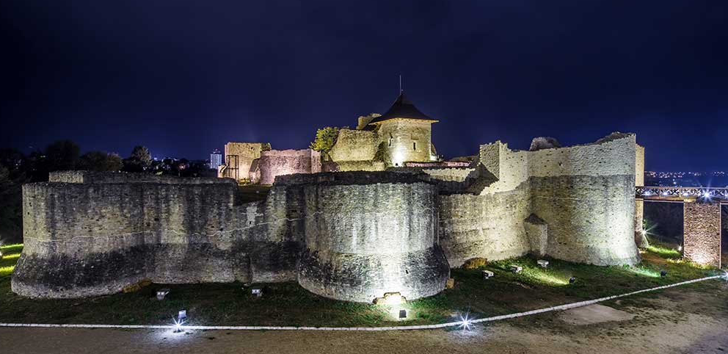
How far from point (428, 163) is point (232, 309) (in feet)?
57.8

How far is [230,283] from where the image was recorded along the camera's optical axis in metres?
15.5

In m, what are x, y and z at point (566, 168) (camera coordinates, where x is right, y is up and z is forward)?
(11.62, 0.48, 20.43)

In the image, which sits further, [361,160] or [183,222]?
[361,160]

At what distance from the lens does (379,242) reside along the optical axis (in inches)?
536

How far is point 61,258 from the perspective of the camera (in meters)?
14.0

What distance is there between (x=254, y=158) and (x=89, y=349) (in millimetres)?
22024

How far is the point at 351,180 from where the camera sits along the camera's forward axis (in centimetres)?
1697

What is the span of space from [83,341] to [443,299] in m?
11.8

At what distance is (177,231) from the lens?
15837 mm

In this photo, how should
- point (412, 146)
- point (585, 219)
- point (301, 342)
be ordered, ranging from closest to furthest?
point (301, 342), point (585, 219), point (412, 146)

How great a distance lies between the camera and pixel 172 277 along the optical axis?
15.6 metres

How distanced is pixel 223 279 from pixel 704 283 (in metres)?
22.6

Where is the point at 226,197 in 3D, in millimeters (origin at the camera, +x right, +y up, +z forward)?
(-6087, -893, 15823)

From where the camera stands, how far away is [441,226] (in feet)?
60.0

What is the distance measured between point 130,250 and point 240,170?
1574 centimetres

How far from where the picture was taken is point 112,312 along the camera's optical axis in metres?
12.6

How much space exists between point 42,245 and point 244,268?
7.55 m

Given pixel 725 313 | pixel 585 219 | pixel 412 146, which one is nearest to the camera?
pixel 725 313

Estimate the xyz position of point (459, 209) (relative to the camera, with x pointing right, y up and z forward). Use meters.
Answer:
(4.99, -1.71, 18.68)

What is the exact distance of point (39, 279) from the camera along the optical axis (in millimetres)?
13665

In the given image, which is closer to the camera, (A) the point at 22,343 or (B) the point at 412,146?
(A) the point at 22,343

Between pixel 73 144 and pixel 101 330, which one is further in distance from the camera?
pixel 73 144
